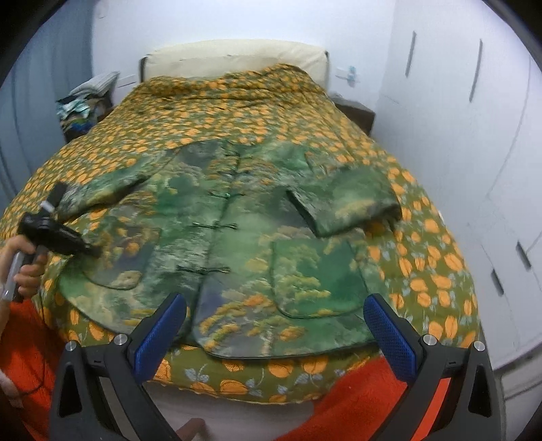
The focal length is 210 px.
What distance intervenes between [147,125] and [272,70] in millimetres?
1029

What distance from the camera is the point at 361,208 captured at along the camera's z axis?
0.367m

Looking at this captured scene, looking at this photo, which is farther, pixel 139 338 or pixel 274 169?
pixel 274 169

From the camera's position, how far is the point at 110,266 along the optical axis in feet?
0.893

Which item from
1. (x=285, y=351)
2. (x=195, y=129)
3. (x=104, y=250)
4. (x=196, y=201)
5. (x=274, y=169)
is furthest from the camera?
(x=195, y=129)

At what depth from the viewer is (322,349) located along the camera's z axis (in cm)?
21.9

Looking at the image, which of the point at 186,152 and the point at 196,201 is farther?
the point at 186,152

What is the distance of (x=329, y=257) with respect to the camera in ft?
1.088

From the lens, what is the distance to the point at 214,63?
122.5 centimetres

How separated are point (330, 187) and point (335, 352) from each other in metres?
0.327

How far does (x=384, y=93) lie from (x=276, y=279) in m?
2.233

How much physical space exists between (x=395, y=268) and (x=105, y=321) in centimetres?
50.5

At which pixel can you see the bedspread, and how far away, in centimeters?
(423, 244), 39.8 centimeters

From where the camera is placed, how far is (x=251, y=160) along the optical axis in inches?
21.40

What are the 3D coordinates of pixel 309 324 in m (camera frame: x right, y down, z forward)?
(0.045, 0.117, 0.249)

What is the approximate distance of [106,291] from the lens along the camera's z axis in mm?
237

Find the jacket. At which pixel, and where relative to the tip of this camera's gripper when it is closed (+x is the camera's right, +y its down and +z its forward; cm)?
[236,237], offset (-6.6, -3.0, 22.5)

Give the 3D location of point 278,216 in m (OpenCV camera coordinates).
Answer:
(0.007, -0.032, 0.399)

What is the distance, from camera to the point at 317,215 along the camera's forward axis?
0.369 metres
